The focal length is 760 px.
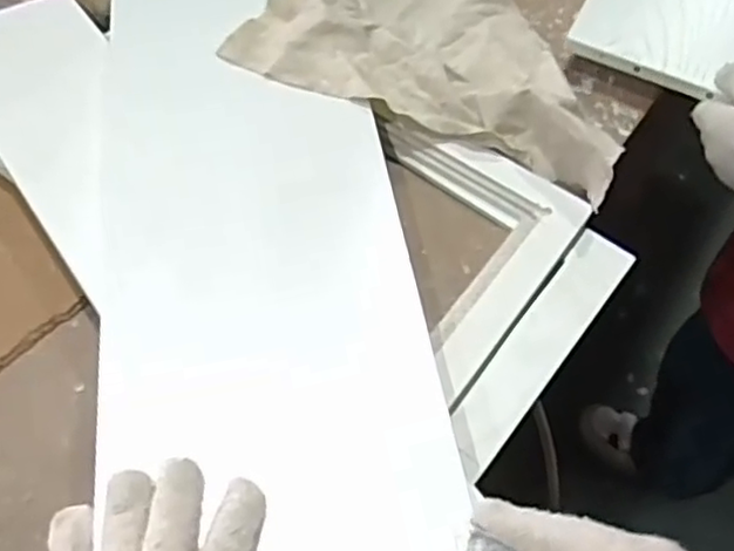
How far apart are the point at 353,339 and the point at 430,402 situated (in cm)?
6.7

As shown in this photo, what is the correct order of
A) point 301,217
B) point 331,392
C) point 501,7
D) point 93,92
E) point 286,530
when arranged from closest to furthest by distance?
point 286,530, point 331,392, point 301,217, point 93,92, point 501,7

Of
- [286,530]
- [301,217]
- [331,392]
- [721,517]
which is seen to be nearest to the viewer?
[286,530]

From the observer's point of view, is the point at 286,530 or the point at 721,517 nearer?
the point at 286,530

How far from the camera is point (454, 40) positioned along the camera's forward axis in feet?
2.304

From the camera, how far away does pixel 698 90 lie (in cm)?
63.6

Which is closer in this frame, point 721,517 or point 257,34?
point 257,34

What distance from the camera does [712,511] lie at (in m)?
1.306

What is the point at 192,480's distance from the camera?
0.407 meters

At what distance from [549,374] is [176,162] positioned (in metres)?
0.307

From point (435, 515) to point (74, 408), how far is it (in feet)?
0.793

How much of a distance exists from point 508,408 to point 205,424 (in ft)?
0.630

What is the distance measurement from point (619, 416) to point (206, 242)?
1.029 meters

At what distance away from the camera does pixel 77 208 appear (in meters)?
0.533

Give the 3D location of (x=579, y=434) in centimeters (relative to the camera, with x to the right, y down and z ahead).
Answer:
(37.7, 28.1, 134.5)

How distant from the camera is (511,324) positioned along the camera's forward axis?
526 millimetres

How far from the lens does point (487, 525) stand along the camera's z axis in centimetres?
40.3

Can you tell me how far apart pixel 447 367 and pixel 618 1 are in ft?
1.372

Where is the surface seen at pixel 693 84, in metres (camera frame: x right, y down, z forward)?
(0.279, -0.163, 0.635)

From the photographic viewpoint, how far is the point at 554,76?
64.1 centimetres

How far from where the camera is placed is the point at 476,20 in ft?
2.345

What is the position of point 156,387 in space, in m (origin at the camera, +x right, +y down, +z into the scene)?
(-0.125, 0.066, 0.460)
